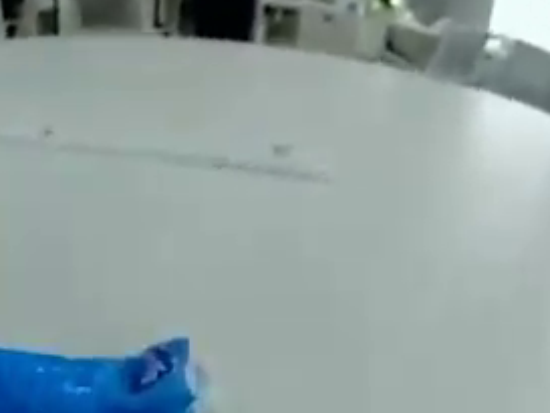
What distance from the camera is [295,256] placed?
8.69 inches

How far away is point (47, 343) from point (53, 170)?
6.32 inches

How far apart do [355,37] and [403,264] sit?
282.3 centimetres

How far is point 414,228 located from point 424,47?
2.95 meters

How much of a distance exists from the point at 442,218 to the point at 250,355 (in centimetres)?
18.6

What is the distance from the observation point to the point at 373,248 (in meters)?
0.24

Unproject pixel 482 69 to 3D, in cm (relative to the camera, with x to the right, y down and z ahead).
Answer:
(113.2, -74.3, 202.7)

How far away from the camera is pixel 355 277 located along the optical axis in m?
0.21

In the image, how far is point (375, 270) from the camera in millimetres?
221

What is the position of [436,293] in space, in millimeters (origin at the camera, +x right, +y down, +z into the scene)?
(86, 43, 212)

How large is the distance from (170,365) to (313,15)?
2.91m

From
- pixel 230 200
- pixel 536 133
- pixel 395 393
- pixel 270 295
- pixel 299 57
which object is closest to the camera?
pixel 395 393

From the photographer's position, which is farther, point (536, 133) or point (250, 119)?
point (536, 133)

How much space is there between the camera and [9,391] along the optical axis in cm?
9.7

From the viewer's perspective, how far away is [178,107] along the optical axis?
0.41 m

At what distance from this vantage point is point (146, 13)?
2.14m

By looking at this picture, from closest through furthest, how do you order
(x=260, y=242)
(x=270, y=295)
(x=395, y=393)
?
(x=395, y=393)
(x=270, y=295)
(x=260, y=242)

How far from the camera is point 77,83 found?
0.47 meters

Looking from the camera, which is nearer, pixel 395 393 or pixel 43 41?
pixel 395 393

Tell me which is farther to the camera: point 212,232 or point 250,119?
point 250,119

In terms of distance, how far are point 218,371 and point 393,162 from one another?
263mm

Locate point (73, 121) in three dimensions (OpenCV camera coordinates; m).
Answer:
(-0.179, -0.081, 0.352)

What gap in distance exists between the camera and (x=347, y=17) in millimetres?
2681
